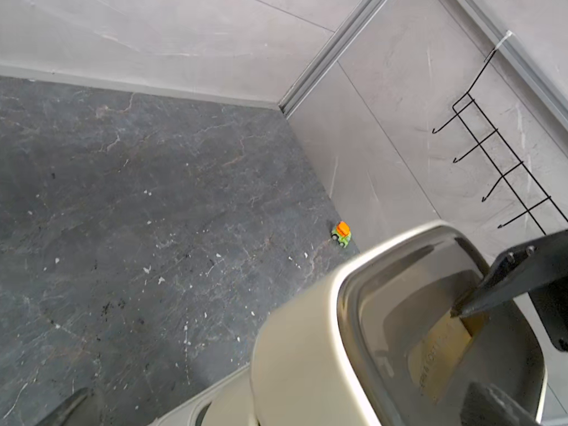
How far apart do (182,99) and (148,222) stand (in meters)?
0.30

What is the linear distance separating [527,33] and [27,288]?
0.88 m

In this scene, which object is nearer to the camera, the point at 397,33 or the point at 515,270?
the point at 515,270

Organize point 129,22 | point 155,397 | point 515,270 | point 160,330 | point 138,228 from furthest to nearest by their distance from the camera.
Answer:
1. point 129,22
2. point 138,228
3. point 160,330
4. point 155,397
5. point 515,270

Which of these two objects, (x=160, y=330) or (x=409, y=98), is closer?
(x=160, y=330)

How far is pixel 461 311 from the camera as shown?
0.21 meters

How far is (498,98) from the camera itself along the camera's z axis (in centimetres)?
71.9

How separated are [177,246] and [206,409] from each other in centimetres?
37.6

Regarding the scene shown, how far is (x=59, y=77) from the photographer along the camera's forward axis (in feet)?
1.97

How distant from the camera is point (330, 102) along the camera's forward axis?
983 mm

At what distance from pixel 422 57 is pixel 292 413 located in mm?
817

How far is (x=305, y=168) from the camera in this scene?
3.037ft

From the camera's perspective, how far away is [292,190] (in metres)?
0.85

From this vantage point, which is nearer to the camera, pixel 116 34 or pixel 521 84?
pixel 116 34

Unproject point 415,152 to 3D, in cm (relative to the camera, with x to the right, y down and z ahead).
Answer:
(30.1, -13.2, 84.6)

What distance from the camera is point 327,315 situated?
6.05 inches

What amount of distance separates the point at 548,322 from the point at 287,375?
0.657 feet

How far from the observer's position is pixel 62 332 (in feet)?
1.41

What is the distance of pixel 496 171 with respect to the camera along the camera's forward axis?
739 millimetres

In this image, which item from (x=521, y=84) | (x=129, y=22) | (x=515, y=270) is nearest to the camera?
(x=515, y=270)

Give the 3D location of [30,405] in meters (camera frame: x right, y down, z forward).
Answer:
(-0.255, 0.181, 0.382)

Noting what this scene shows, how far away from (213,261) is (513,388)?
46.4 cm

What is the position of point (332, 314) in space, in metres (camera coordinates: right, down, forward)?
(0.020, 0.039, 0.153)
